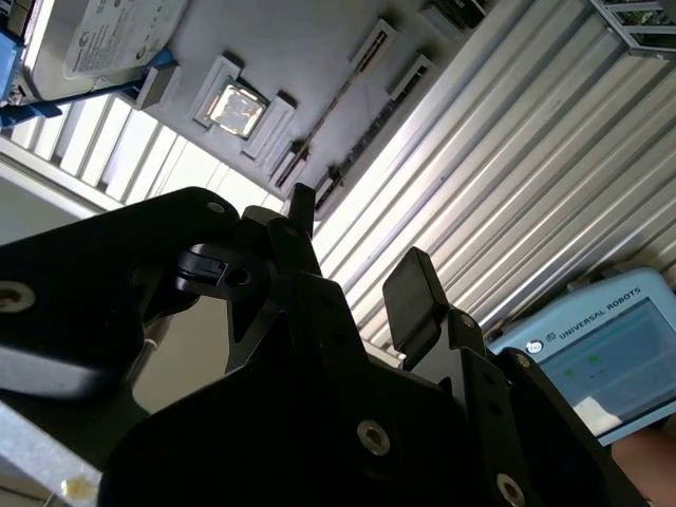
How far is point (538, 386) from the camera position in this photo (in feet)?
0.346

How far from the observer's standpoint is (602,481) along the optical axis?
3.31 inches

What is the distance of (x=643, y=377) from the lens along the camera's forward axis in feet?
1.388

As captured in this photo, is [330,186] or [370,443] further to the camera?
[330,186]

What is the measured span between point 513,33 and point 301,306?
31.0cm

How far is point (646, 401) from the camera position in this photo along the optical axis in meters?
0.440

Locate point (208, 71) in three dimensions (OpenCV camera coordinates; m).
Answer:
(-0.095, -0.134, 0.308)

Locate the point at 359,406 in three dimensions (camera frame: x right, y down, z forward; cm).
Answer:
(0.4, 2.5, 6.7)

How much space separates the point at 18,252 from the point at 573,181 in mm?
392

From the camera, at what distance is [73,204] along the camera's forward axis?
369 mm

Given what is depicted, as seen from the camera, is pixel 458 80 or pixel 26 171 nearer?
pixel 458 80

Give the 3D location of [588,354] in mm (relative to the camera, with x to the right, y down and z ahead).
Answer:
(247, 100, 406)

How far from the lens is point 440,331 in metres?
0.118

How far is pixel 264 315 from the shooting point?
0.098 m

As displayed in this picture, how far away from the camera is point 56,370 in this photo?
6.0cm

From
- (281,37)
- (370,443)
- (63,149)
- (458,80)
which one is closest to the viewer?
(370,443)

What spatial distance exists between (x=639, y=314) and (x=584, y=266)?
62 mm

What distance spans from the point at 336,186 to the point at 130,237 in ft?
0.846

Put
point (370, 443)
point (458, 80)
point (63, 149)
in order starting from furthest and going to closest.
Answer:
1. point (63, 149)
2. point (458, 80)
3. point (370, 443)

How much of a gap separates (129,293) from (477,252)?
0.365m

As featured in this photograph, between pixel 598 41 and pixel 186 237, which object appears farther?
pixel 598 41

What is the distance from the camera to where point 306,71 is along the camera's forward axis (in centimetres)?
30.9

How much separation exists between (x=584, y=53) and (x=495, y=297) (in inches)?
8.83
